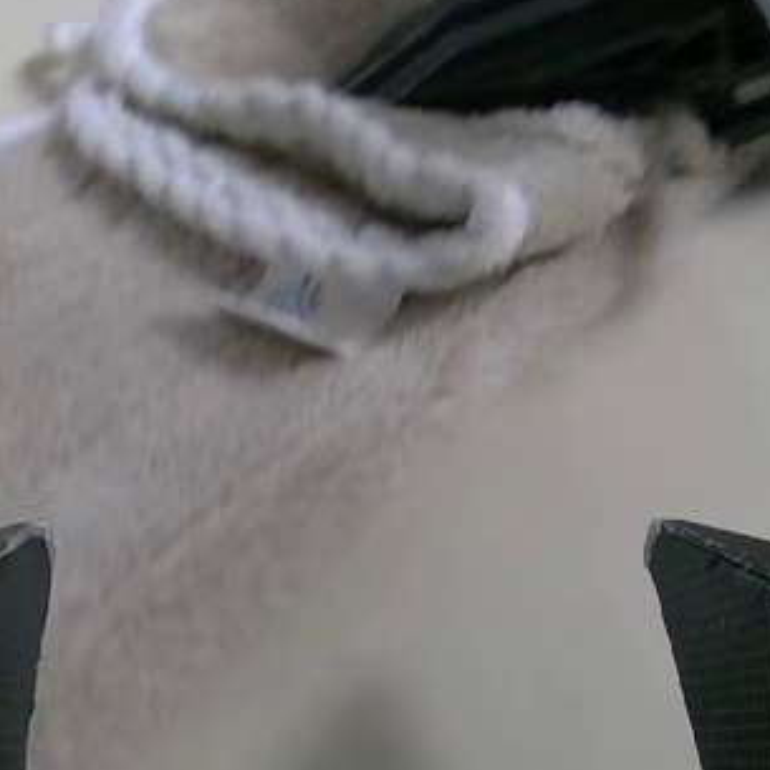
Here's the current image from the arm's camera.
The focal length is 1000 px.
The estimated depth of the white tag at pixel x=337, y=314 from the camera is 7 inches.
